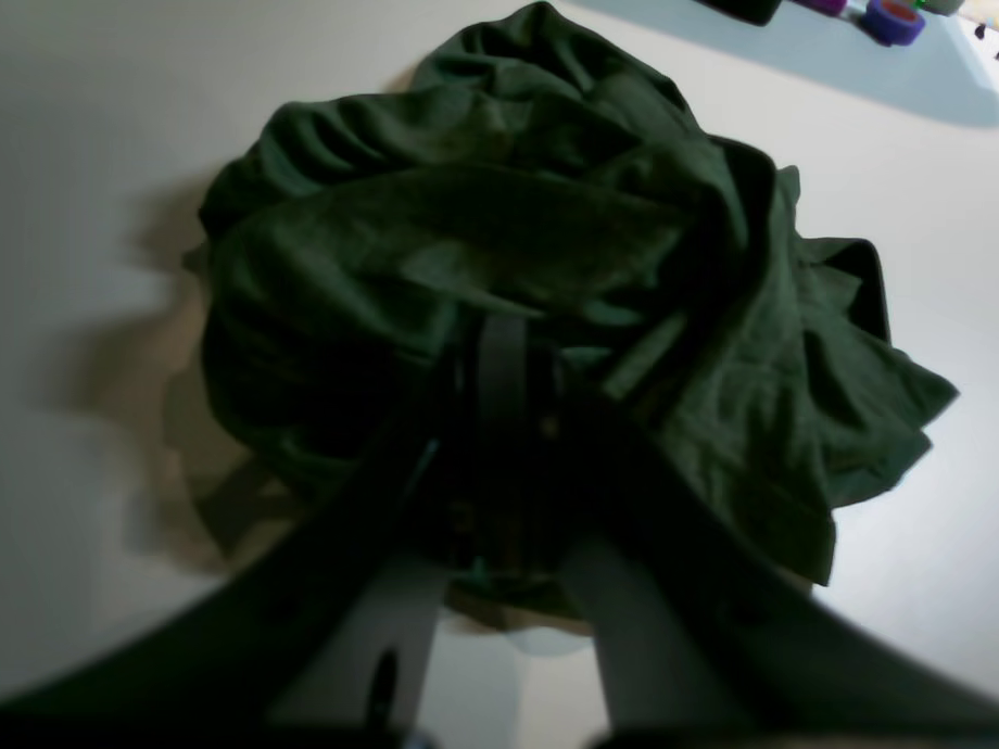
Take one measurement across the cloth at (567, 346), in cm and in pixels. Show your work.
True size ≈ 26.1 cm
Edges: (265, 129), (834, 537)
Size in the image = √((834 - 265)² + (537 - 129)²) = 700 px
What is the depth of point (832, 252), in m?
0.294
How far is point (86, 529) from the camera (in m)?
0.184
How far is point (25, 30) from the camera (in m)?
0.290
